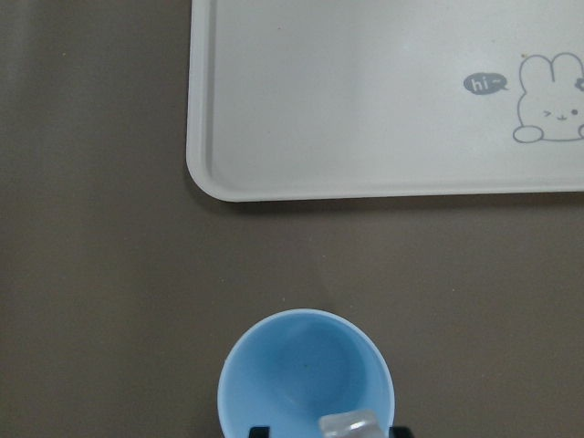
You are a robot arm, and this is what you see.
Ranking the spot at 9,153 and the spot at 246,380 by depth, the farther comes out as the spot at 9,153.
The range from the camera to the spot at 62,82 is 31.8 cm.
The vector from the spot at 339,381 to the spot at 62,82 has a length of 29.2 cm.
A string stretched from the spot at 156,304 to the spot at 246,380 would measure 9.6 cm.
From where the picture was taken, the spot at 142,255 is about 28.8 cm away.
